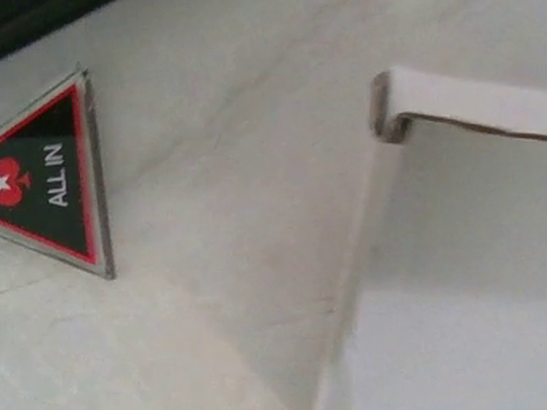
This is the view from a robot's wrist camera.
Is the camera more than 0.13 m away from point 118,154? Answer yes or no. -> yes
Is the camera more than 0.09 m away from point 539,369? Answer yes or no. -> yes
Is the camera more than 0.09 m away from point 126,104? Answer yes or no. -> yes
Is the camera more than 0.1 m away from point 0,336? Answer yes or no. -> yes
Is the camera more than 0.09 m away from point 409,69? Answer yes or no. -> yes
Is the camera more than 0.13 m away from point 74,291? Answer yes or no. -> yes
